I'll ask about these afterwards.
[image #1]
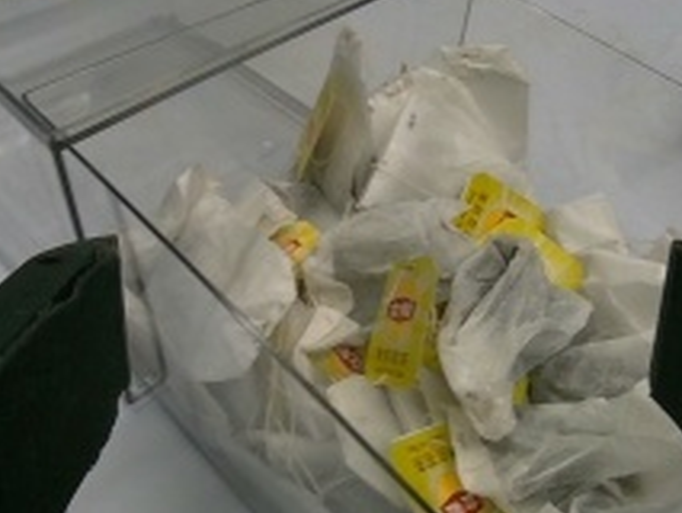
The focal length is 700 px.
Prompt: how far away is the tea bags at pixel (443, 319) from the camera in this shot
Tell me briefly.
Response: About 176 mm.

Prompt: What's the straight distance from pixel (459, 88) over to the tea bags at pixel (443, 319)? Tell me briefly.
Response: About 90 mm, straight-line.

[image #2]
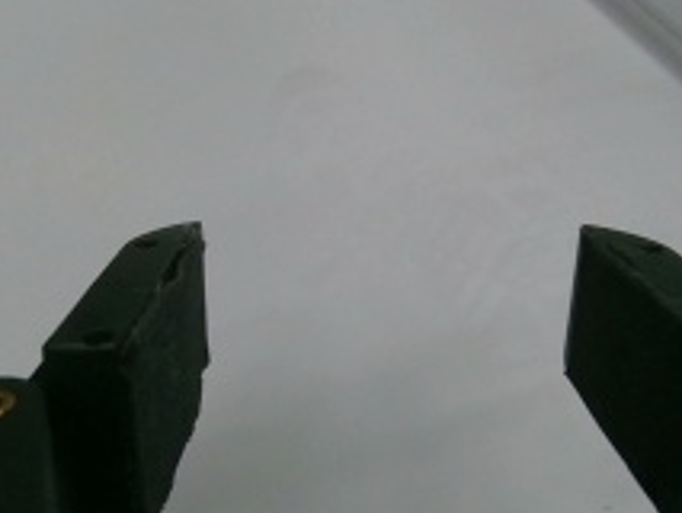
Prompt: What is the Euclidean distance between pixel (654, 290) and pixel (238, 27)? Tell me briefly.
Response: Approximately 214 mm.

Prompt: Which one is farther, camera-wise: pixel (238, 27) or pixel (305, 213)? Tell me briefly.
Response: Farther: pixel (238, 27)

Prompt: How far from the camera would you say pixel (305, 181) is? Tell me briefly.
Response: Somewhere near 217 mm.

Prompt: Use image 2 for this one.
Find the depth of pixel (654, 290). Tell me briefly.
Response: Close to 84 mm.

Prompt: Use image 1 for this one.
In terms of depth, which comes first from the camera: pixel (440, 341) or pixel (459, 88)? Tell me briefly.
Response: That's pixel (440, 341).

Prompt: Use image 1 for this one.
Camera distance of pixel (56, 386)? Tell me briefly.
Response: About 76 mm.

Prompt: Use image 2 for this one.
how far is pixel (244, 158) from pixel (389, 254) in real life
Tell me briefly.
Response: Best guess: 57 mm.

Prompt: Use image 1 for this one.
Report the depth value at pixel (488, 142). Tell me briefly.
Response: Depth: 230 mm.

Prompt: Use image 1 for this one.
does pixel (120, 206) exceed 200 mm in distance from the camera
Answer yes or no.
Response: no

